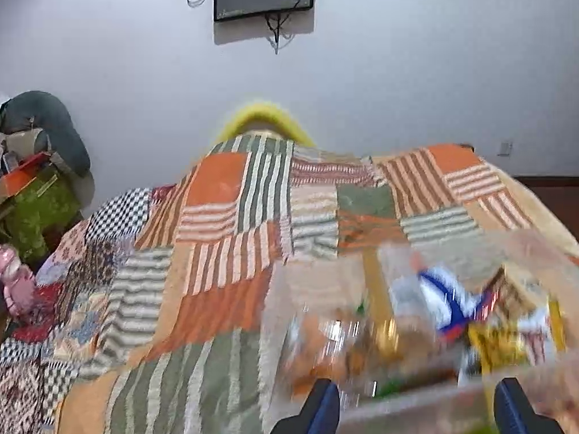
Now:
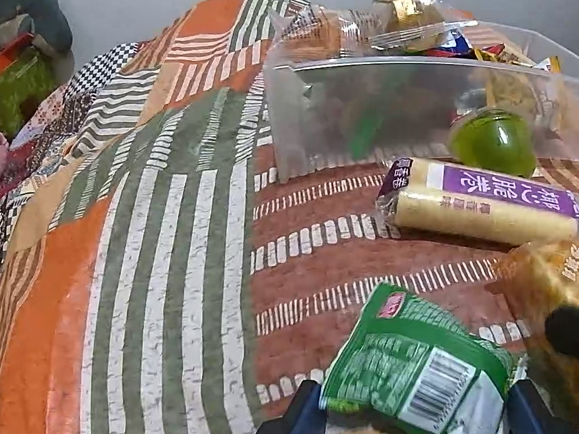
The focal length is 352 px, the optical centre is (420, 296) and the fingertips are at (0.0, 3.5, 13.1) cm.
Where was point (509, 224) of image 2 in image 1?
out of view
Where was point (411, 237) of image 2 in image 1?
out of view
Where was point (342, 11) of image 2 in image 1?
[330, 322]
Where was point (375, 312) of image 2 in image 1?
out of view
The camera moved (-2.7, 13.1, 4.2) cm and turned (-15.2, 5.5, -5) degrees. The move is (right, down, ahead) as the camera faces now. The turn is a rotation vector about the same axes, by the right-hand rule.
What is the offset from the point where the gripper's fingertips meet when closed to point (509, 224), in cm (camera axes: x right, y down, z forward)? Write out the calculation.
Same point in image 1: out of view, so can't triangulate
Depth by eye ~ 16.2 cm
Right of the camera ~ 4.3 cm
Down from the camera ~ -3.4 cm
From the fingertips = (right, down, depth) - fingertips = (4.3, -3.4, 16.2) - (0.0, 3.5, 13.1) = (4.3, -6.9, 3.1) cm
Between the fingers? no
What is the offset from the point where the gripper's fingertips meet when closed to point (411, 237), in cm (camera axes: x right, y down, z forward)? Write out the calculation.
Same point in image 1: out of view, so can't triangulate
Depth by eye ~ 17.0 cm
Right of the camera = (x - centre x) * depth / focal length = (411 - 420) * 17.0 / 352 = -0.4 cm
Down from the camera = (y - centre y) * depth / focal length = (237 - 296) * 17.0 / 352 = -2.8 cm
From the fingertips = (right, down, depth) - fingertips = (-0.4, -2.8, 17.0) - (0.0, 3.5, 13.1) = (-0.4, -6.3, 3.9) cm
Between the fingers? no
